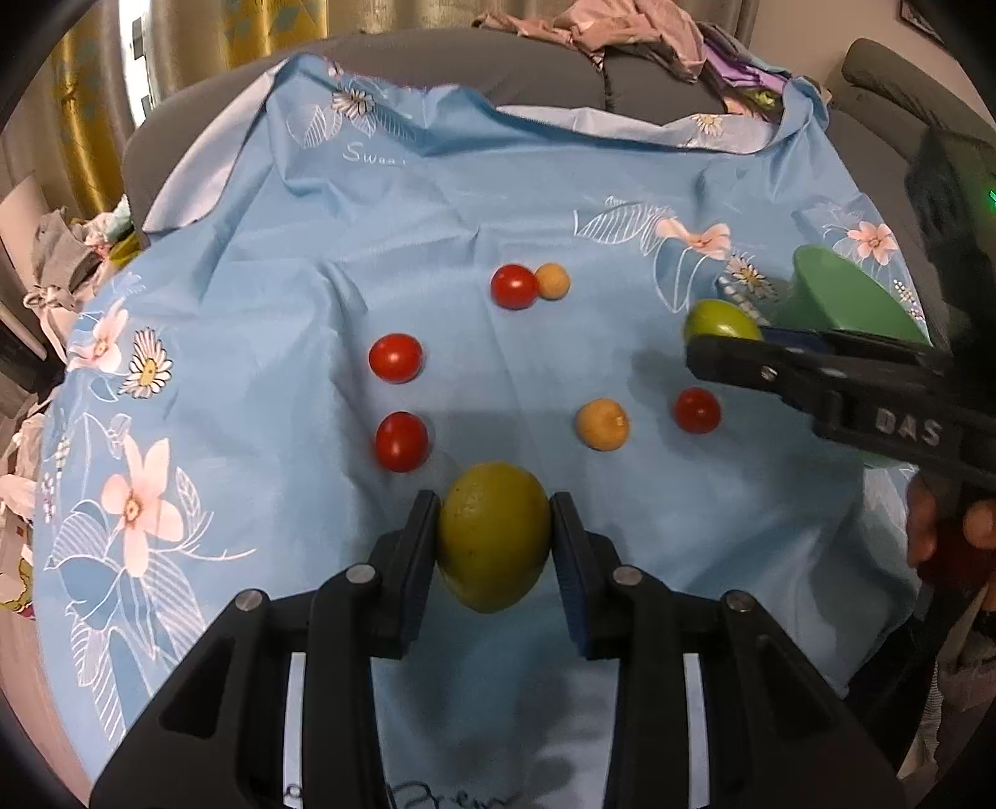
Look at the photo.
the yellow-green fruit at column 492, row 549 width across ... 3 cm.
foreground pick, the yellow-green fruit at column 492, row 549 vs the blue cloth at column 209, row 465 ... The yellow-green fruit.
